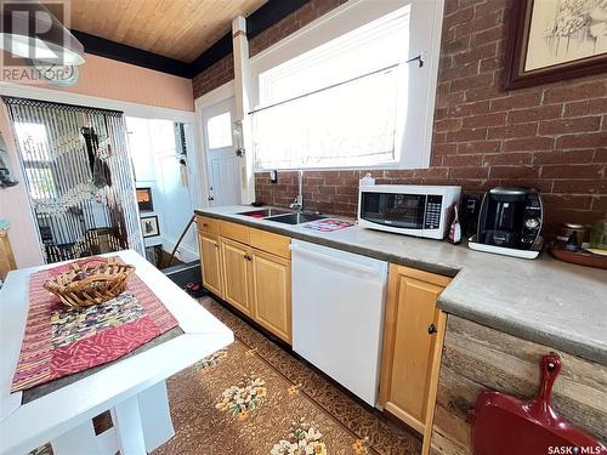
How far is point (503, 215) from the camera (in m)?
1.068
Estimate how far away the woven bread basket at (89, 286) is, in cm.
97.5
